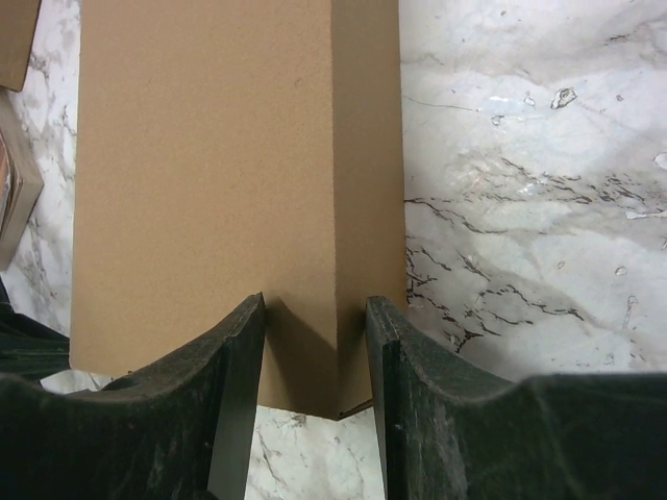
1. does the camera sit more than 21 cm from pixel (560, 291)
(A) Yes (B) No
B
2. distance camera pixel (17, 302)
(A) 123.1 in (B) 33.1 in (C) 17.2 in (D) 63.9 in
C
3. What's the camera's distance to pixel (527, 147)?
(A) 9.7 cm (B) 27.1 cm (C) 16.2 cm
C
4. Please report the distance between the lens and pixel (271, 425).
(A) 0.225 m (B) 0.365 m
A
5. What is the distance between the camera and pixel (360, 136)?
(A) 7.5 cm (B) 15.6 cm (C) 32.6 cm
B
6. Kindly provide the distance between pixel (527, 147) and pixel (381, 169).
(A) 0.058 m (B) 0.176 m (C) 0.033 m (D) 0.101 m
A
